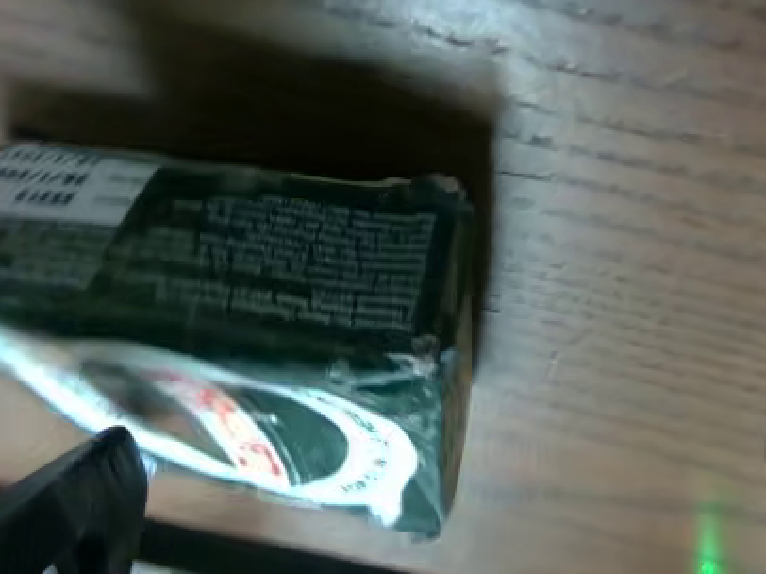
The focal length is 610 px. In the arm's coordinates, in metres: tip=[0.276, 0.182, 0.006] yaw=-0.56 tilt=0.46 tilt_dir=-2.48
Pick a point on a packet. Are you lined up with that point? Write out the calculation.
Packet: at (216, 323)
Where the gripper would land: (434, 460)
Error right in the image ≈ -0.022 m
Error up in the image ≈ 0.041 m
Image right, in the arm's axes = (cos(yaw), sin(yaw)) = (cos(-0.56), sin(-0.56)) = (0.847, -0.531)
Image up, in the arm's axes = (-sin(yaw), cos(yaw)) = (0.531, 0.847)
Move = error right * image right + error up * image up = -0.022 * (0.847, -0.531) + 0.041 * (0.531, 0.847) = (0.003, 0.046) m
New position = tip + move = (0.276, 0.182) + (0.003, 0.046) = (0.279, 0.228) m
Length of the move = sqrt(0.003^2 + 0.046^2) = 0.046 m
Lined up (within 0.02 m)? 0.046 >= 0.02, so no
